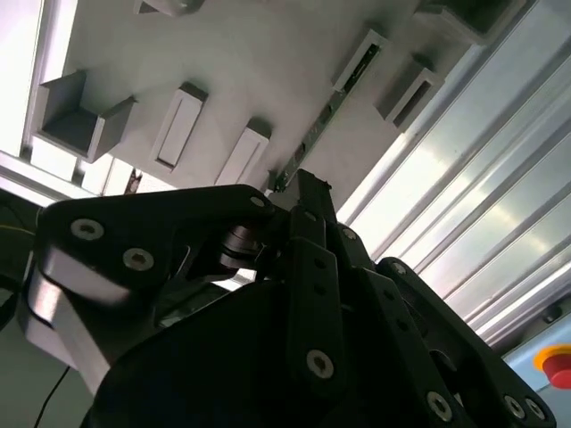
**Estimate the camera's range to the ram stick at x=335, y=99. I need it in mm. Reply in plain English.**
The ram stick at x=335, y=99 is at a depth of 215 mm.

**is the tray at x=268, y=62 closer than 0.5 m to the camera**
Yep

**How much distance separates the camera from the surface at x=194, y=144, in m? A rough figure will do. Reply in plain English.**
Looking through the camera, the surface at x=194, y=144 is about 0.24 m away.

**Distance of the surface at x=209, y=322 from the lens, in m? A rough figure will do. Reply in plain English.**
The surface at x=209, y=322 is at a depth of 0.07 m.

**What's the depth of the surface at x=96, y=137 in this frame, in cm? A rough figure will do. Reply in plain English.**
Relative to the camera, the surface at x=96, y=137 sits at a depth of 20 cm.

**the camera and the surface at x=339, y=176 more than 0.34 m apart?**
Nope

